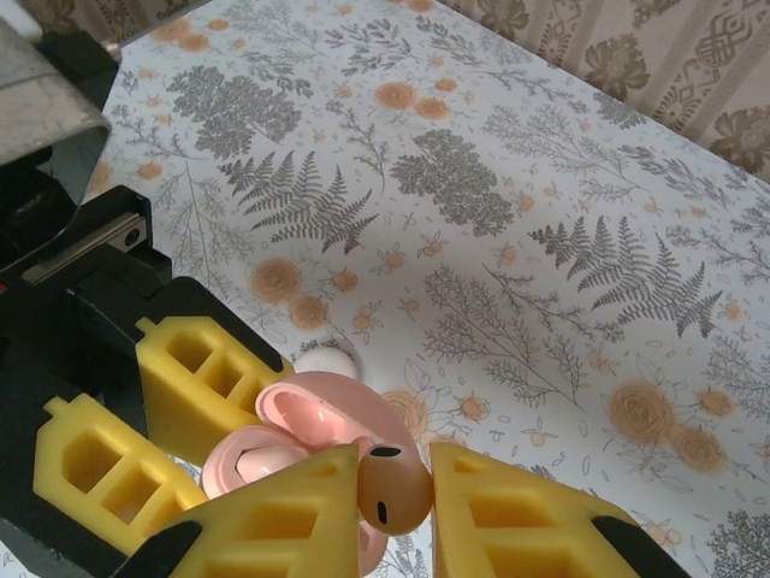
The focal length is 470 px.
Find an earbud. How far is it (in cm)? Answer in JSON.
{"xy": [394, 478], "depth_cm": 8.4}
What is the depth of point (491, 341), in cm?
35.7
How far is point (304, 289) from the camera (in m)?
0.38
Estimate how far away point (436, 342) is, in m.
0.36
